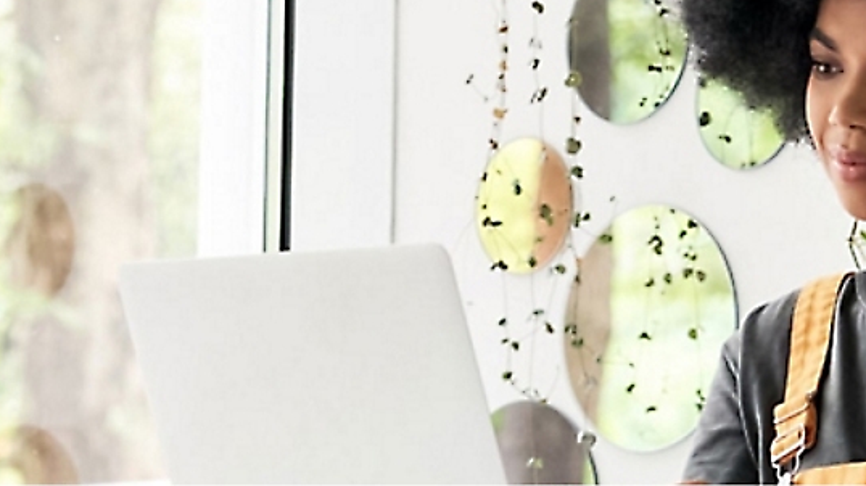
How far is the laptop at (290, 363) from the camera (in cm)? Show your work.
Edge pixels: (142, 379), (476, 360)
Physical size ~ 24.8 cm
Size in pixels = sqrt((476 - 142)**2 + (379 - 360)**2) = 335 px
Focal length ~ 3360 px
Depth = focal length * physical size / size in pixels = 3360 * 24.8 / 335 = 248.7 cm
